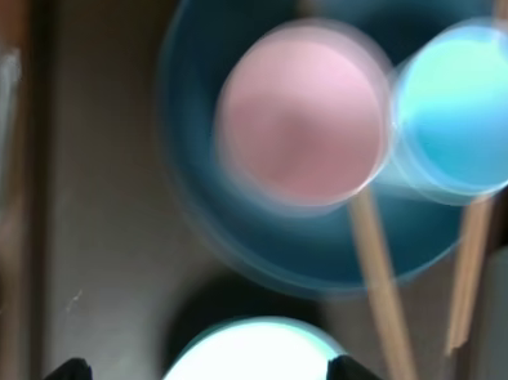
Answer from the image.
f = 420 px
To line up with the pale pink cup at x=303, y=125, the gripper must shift right.
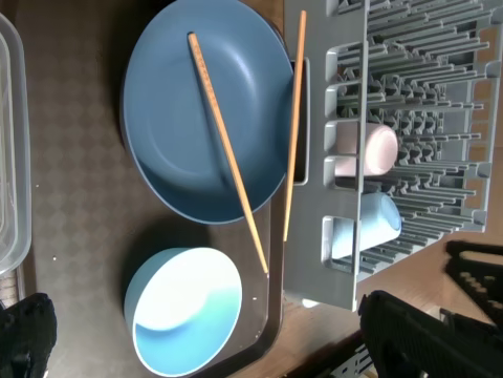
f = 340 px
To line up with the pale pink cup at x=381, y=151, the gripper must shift right.
